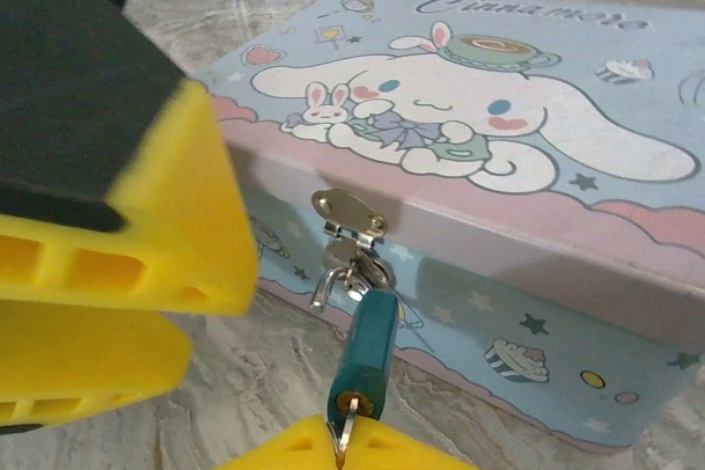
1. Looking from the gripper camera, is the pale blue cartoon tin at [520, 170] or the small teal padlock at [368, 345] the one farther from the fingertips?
pale blue cartoon tin
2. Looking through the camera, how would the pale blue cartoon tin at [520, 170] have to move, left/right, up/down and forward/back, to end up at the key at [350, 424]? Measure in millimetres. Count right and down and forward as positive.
-38, +52, -12
